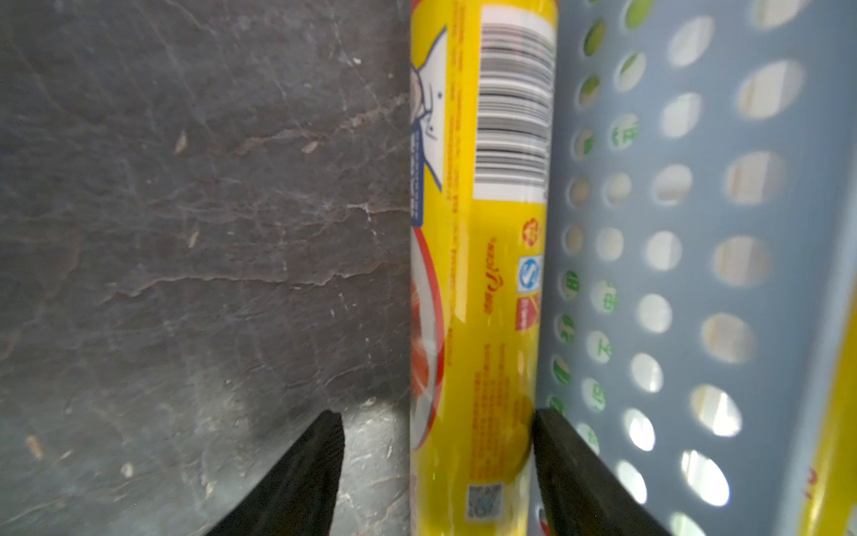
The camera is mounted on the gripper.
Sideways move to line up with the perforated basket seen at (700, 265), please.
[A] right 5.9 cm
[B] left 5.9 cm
[A]

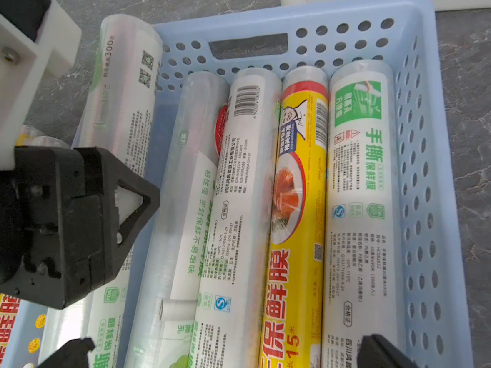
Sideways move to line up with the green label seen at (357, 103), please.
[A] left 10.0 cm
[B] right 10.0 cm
[B]

